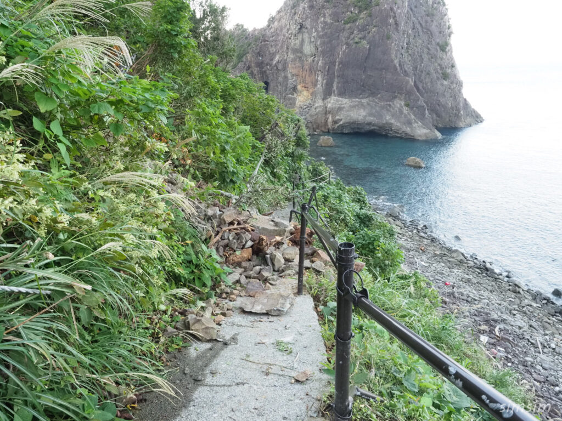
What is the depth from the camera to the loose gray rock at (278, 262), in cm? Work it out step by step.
Edges: (275, 250), (280, 269)
Actual size parallel to the image plane ≈ 23.7 cm
Size in pixels = √((280 − 275)² + (269 − 250)²) = 20 px
Focal length ≈ 370 px
Distance from the camera = focal length × actual size / size in pixels = 370 × 23.7 / 20 = 438.4 cm
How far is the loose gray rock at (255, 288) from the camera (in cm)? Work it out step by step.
Edges: (245, 288), (264, 288)
Actual size parallel to the image plane ≈ 20.2 cm
Size in pixels = 264 − 245 = 19 px
Distance from the camera = focal length × actual size / size in pixels = 370 × 20.2 / 19 = 393.4 cm
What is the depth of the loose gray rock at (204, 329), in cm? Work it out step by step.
Edges: (188, 328), (217, 329)
Actual size parallel to the image plane ≈ 22.7 cm
Size in pixels = √((217 − 188)² + (329 − 328)²) = 29 px
Distance from the camera = focal length × actual size / size in pixels = 370 × 22.7 / 29 = 289.6 cm
